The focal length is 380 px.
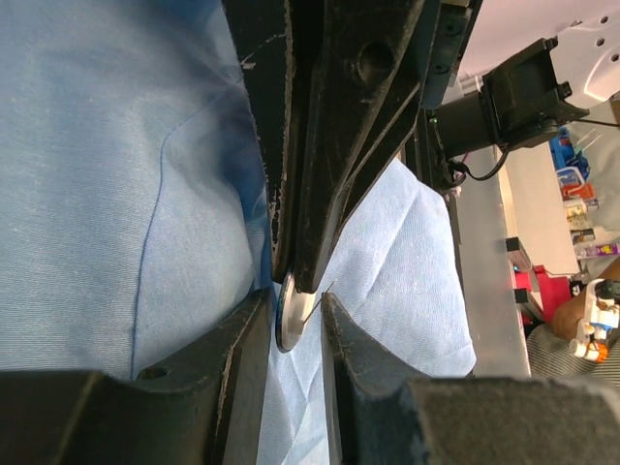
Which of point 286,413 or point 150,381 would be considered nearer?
point 150,381

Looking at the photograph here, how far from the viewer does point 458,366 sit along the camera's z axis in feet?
0.600

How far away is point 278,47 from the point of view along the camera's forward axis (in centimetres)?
9.2

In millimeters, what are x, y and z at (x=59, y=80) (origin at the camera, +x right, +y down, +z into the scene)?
(-68, -41, 98)

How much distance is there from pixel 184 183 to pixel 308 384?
97 mm

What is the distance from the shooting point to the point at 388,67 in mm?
87

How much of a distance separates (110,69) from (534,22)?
0.742 meters

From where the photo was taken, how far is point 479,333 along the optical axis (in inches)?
18.40

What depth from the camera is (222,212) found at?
12.5 cm

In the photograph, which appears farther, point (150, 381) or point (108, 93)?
point (108, 93)

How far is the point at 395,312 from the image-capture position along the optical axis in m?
0.170

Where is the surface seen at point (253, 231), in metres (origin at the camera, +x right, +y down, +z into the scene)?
(-0.024, -0.002, 0.143)

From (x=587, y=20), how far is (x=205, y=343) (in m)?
0.411

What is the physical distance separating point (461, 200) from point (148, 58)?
489 mm

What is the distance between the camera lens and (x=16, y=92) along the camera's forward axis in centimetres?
9.0

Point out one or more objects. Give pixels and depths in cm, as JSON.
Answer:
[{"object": "brooch", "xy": [288, 325], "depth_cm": 13.5}]

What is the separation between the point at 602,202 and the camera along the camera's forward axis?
7.048 ft

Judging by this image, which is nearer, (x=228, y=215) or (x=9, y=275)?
(x=9, y=275)
